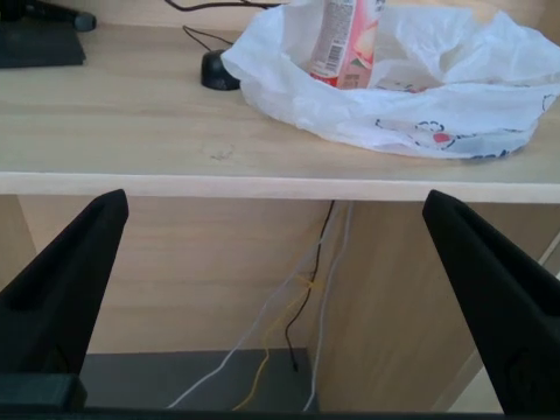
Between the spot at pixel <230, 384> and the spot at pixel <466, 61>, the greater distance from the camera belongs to the spot at pixel <230, 384>.
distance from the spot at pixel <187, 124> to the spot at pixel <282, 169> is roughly 11 cm
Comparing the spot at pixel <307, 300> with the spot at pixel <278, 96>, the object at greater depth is the spot at pixel <307, 300>.
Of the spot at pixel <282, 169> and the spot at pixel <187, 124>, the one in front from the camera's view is the spot at pixel <282, 169>.
